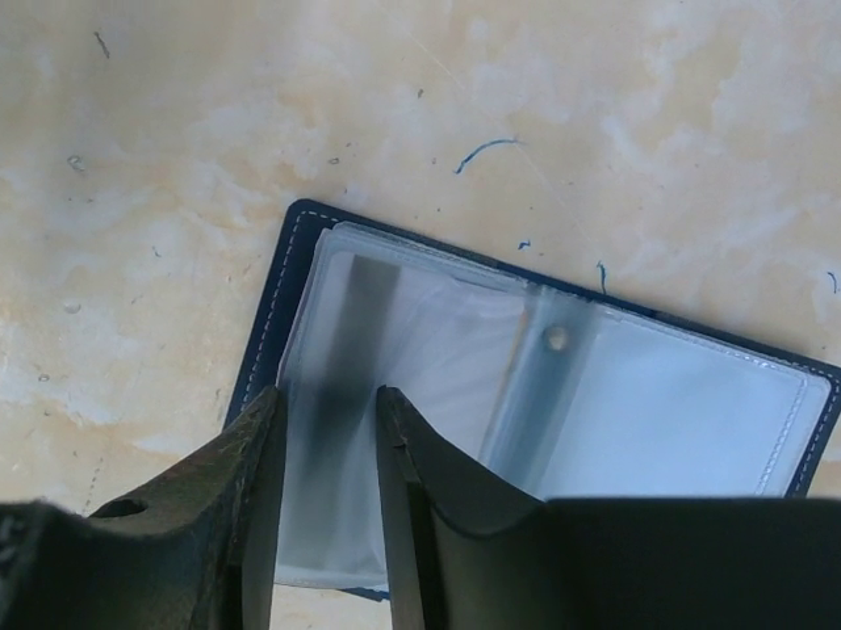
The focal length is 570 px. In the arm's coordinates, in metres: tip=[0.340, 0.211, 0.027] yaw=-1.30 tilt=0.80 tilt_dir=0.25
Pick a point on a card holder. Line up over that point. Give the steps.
Card holder: at (602, 399)
Where the gripper would land: (334, 390)
Offset right in the picture ≈ 0.076 m
Offset up in the picture ≈ -0.003 m
Picture right, in the arm's axes = (cos(yaw), sin(yaw)) = (cos(-1.30), sin(-1.30)) = (0.267, -0.964)
Picture up, in the arm's axes = (-sin(yaw), cos(yaw)) = (0.964, 0.267)
Move = offset right · picture right + offset up · picture up = 0.076 · (0.267, -0.964) + (-0.003) · (0.964, 0.267) = (0.017, -0.074) m
New position = tip + move = (0.340, 0.211) + (0.017, -0.074) = (0.357, 0.137) m
Length of the move = √(0.017² + (-0.074)²) = 0.076 m
Lined up before the move (within 0.02 m)? 0.076 ≥ 0.02, so no
